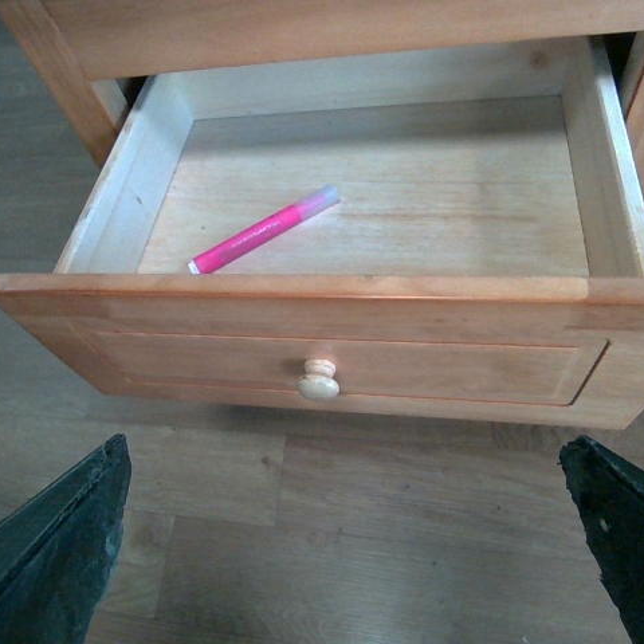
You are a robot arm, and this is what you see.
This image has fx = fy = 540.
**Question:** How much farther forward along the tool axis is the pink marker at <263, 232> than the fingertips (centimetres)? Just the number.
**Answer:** 32.3

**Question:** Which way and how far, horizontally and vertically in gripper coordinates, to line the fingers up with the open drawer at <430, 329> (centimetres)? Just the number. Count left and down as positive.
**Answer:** -5.9, 6.4

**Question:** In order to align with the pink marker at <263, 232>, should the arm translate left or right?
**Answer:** left

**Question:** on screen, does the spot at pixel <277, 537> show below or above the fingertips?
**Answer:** below

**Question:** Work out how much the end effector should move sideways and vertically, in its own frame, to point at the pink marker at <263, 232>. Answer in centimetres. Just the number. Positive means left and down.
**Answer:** 3.3, 7.4

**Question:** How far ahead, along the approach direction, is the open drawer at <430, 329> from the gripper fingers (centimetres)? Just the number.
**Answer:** 15.6

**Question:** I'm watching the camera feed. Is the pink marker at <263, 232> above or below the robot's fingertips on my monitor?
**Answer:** above

